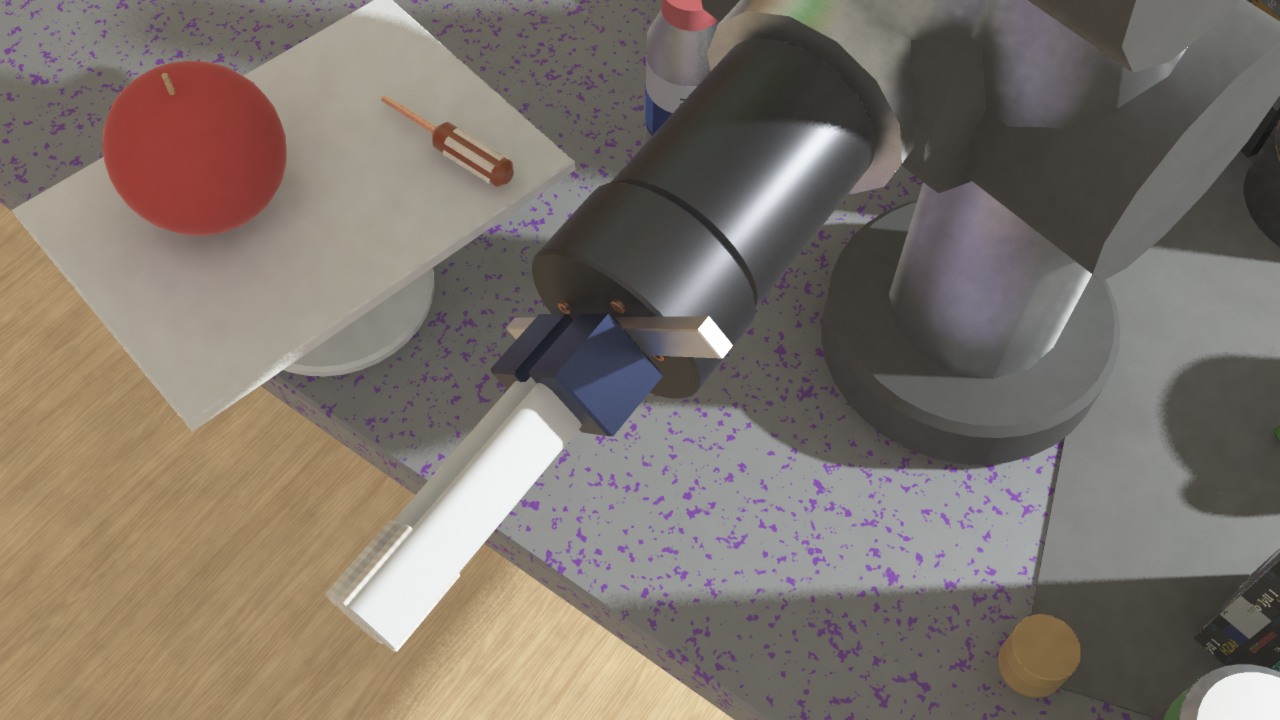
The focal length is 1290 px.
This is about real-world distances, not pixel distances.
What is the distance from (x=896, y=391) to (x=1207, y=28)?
265 millimetres

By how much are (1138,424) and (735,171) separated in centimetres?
31.7

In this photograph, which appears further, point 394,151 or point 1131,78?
point 394,151

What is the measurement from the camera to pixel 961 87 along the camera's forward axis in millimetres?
425

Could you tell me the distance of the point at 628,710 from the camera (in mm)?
1441

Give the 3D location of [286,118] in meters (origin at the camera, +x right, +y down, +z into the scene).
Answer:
(-0.167, -0.114, 0.609)

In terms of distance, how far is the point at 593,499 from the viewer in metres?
0.603

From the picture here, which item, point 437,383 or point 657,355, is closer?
point 657,355

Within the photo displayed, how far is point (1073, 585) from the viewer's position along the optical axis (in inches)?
22.86

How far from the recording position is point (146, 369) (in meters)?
0.537

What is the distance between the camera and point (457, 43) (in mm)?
755

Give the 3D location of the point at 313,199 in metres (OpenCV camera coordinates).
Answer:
(-0.148, -0.073, 0.584)

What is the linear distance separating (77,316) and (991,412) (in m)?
1.446

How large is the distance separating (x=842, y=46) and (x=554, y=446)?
0.159 meters

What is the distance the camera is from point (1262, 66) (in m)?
0.429

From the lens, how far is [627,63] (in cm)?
74.8

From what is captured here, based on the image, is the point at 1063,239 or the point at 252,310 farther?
the point at 252,310

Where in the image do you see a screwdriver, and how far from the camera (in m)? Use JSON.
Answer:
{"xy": [463, 148], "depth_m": 0.582}
